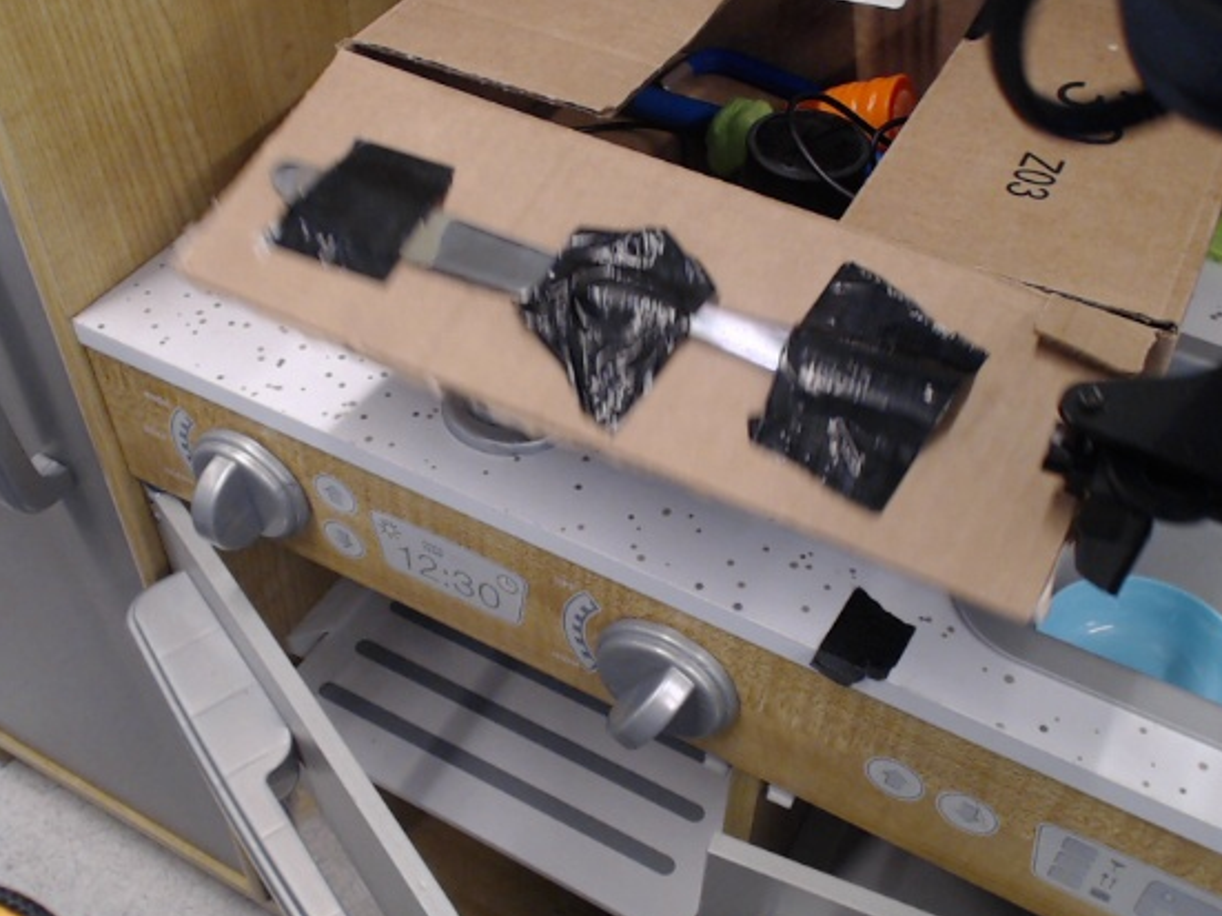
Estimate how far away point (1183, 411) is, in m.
0.315
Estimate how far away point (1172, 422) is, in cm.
31.3
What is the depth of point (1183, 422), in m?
0.313
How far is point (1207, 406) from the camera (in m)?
0.315
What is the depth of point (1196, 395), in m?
0.317
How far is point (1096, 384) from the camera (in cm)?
32.0
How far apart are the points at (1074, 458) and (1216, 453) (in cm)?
3.3
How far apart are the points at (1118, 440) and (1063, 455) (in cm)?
2.0
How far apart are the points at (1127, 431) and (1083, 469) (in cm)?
2.1
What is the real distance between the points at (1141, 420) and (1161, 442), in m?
0.007
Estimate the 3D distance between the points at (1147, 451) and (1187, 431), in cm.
1.1
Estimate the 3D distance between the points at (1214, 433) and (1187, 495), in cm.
2.0
